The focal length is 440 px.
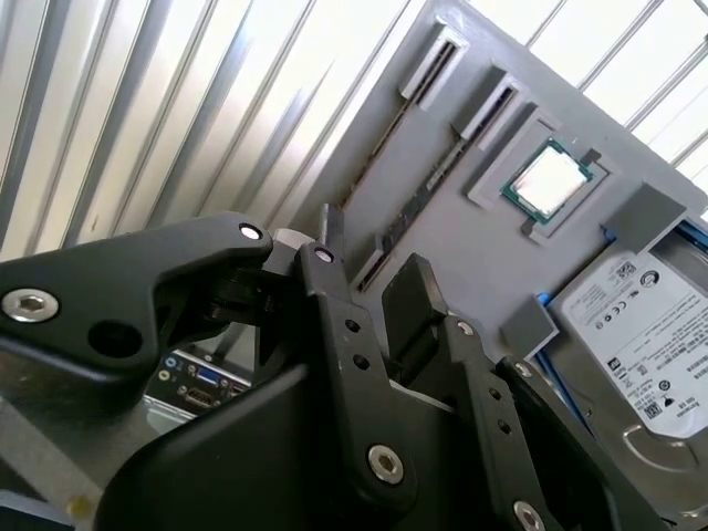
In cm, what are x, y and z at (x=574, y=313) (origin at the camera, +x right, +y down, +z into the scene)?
(13.5, 3.0, 26.4)

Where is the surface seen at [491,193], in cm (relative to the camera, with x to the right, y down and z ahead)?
(7.7, -4.0, 24.3)

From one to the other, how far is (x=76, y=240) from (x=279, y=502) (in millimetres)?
277

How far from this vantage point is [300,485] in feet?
0.201

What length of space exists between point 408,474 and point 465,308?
0.795 feet

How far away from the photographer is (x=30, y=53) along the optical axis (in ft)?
0.723

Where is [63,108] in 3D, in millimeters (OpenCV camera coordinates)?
(-156, -84, 234)

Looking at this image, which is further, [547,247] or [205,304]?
[547,247]

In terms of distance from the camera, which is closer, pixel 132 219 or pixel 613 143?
pixel 613 143

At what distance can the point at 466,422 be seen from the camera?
0.276 feet

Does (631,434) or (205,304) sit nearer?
(205,304)

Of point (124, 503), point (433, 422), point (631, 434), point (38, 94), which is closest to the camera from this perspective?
point (124, 503)

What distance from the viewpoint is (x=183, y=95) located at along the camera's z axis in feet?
0.757

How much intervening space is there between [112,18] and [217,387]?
227mm

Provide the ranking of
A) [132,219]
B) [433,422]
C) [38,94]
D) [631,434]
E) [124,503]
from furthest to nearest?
[132,219] > [38,94] > [631,434] > [433,422] > [124,503]

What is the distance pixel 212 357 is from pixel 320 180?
16.0cm

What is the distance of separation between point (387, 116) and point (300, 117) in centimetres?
4.7

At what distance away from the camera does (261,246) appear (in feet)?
0.339

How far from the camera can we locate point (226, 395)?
30.2cm

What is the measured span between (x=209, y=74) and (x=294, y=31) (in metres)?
0.050

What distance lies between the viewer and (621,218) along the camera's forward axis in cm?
25.3

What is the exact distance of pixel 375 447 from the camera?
0.063 meters

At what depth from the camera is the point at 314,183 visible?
0.833ft
